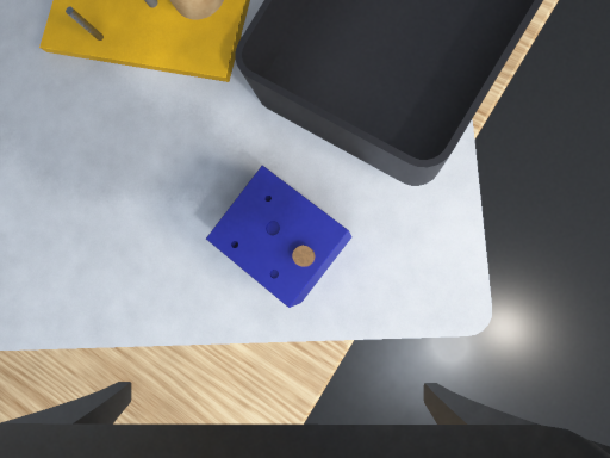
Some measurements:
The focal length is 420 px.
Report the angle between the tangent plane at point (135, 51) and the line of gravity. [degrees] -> 90
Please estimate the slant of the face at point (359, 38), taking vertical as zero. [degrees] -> 90
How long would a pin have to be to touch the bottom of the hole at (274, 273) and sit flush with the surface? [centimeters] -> 0.3
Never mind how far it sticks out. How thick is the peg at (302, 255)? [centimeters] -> 1.2
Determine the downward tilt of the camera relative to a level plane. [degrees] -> 79
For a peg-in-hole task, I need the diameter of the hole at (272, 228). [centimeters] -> 0.9
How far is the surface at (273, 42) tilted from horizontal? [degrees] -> 90
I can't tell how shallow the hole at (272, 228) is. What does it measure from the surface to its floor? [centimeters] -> 0.3
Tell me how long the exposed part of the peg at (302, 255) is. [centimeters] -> 0.7
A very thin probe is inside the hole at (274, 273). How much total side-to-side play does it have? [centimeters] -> 0.5
